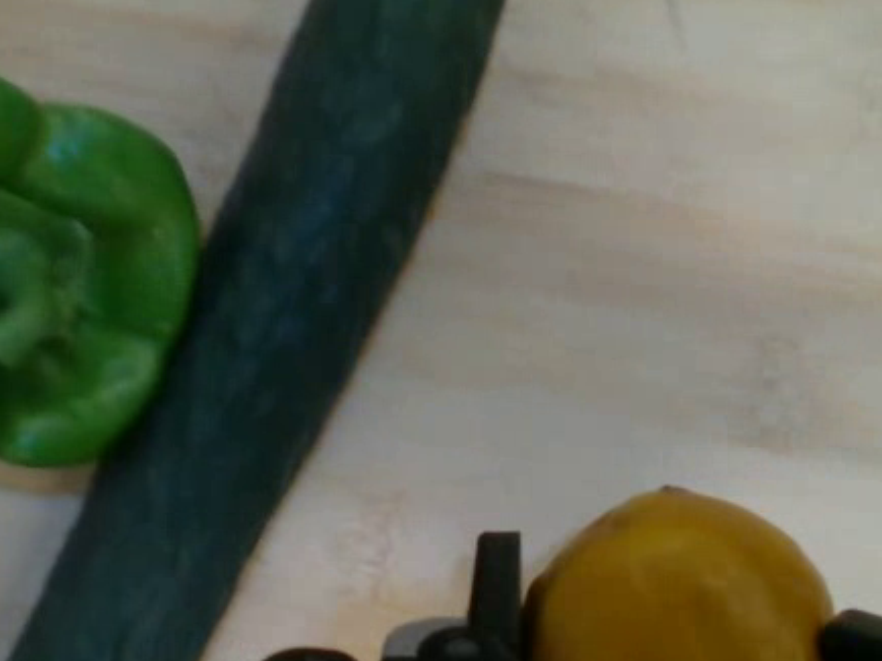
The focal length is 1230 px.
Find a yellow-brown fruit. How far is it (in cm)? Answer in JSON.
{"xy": [681, 611], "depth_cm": 15.5}
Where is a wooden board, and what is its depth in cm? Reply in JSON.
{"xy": [752, 255], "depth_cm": 26.8}
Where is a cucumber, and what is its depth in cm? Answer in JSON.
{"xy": [387, 55], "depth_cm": 24.9}
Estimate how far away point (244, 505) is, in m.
0.26
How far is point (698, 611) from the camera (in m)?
0.15
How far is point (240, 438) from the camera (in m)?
0.25
